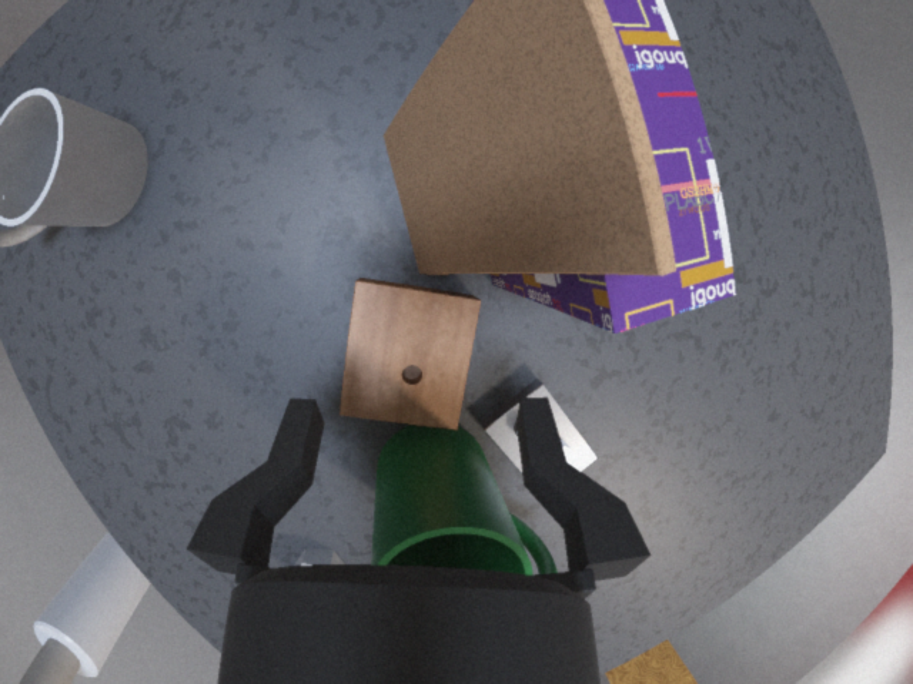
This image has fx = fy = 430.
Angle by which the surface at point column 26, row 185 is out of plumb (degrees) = 0
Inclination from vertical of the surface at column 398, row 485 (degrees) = 0
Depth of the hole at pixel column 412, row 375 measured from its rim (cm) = 1
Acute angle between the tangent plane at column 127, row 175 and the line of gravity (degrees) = 0
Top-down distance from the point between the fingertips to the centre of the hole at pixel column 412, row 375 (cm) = 1
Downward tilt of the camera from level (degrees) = 76
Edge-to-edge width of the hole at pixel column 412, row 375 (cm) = 1
